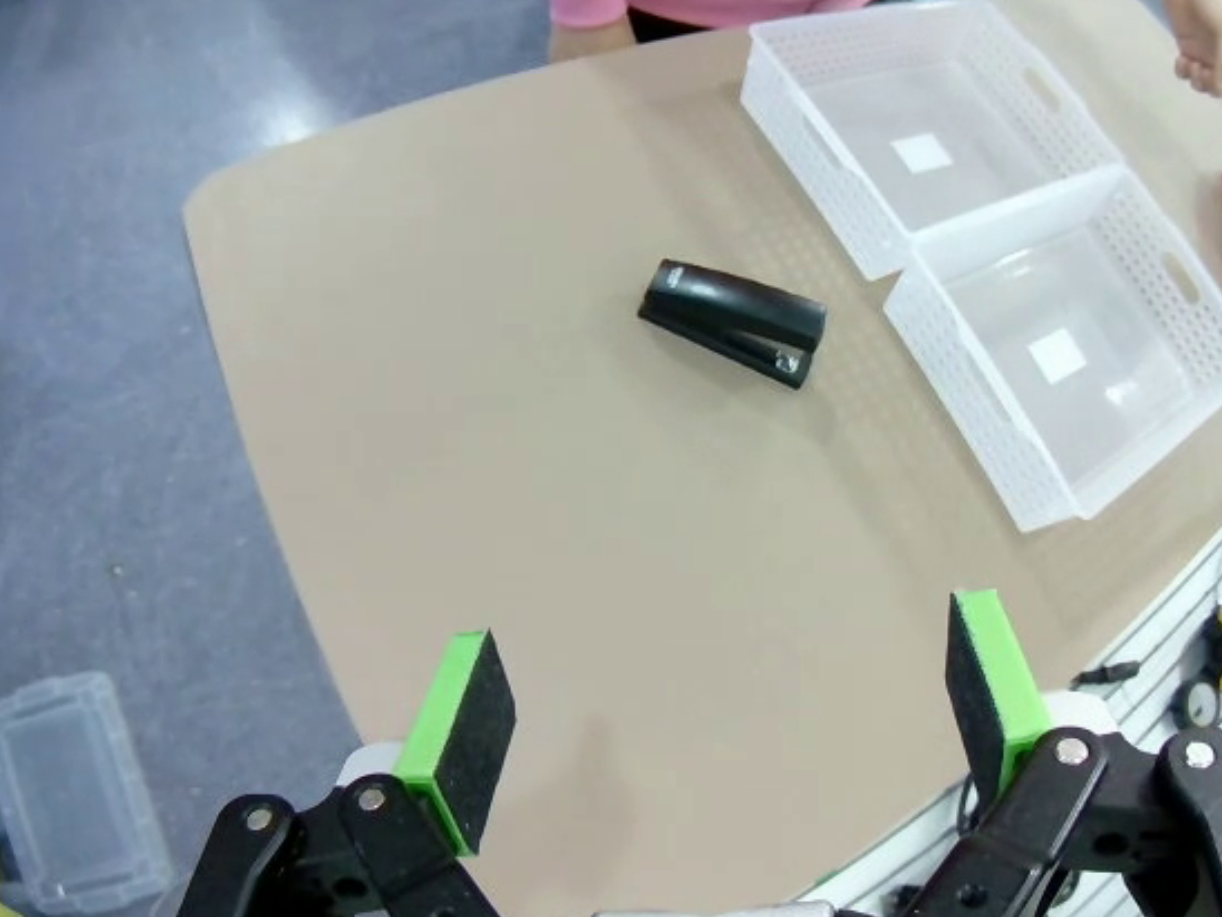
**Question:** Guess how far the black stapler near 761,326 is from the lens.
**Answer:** 49.6 centimetres

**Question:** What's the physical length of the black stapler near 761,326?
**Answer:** 11.0 centimetres

